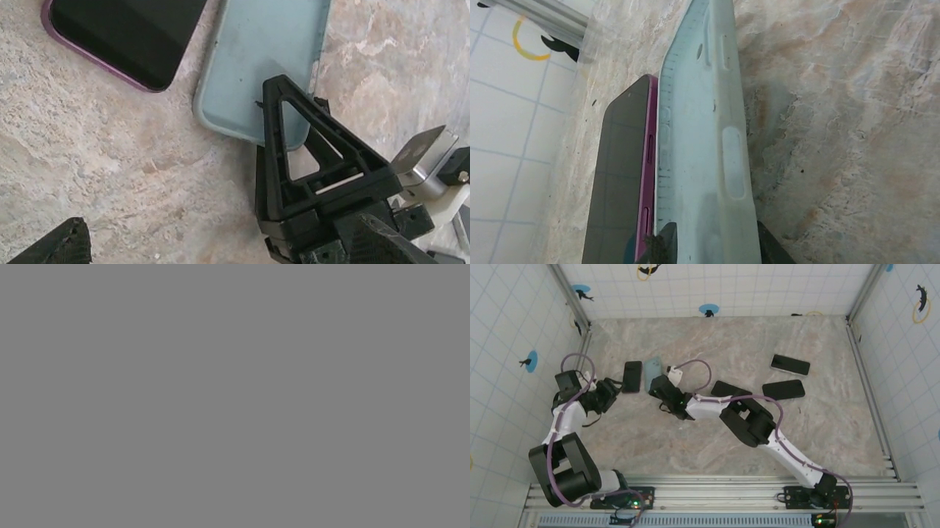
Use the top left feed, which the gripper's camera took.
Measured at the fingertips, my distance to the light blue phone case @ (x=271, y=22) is 19 cm.
